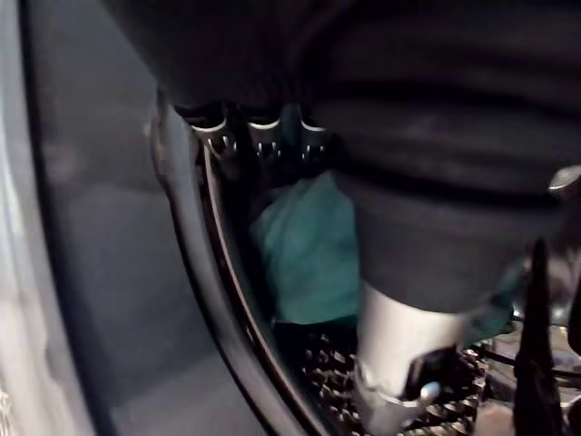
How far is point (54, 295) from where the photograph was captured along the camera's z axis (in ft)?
0.279

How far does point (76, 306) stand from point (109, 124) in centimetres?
6.4

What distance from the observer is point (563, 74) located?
36 millimetres

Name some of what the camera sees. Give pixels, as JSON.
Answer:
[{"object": "perforated drum", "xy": [335, 378]}, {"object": "teal cloth", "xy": [310, 245]}]

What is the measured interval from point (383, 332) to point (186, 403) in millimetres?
69

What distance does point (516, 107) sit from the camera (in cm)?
3.8

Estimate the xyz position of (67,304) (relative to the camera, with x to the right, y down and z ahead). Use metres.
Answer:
(-0.071, 0.024, 0.086)

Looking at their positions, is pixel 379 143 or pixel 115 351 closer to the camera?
pixel 379 143

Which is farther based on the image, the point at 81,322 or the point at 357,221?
the point at 81,322

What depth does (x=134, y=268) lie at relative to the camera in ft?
0.319

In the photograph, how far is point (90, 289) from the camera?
0.090m

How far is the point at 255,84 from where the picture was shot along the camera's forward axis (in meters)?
0.056

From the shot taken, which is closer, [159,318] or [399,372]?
[399,372]

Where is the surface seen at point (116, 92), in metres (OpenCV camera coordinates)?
(-0.067, -0.050, 0.102)

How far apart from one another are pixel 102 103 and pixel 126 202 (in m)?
0.037

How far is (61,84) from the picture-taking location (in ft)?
0.312

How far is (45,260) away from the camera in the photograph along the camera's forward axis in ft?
0.282
